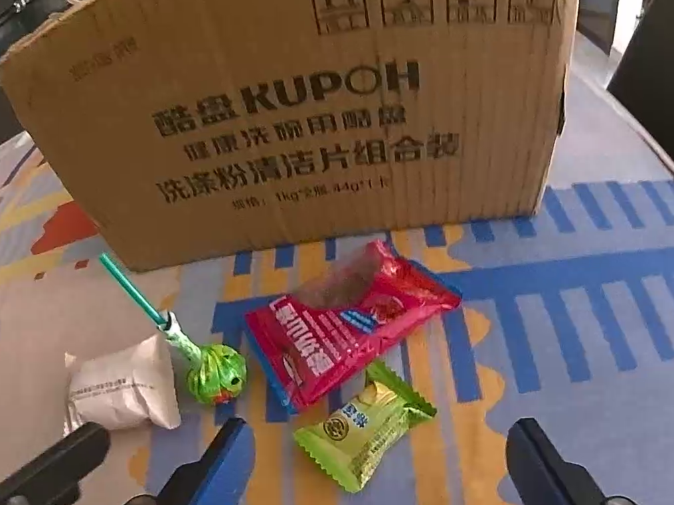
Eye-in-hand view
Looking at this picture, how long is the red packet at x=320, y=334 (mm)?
78 millimetres
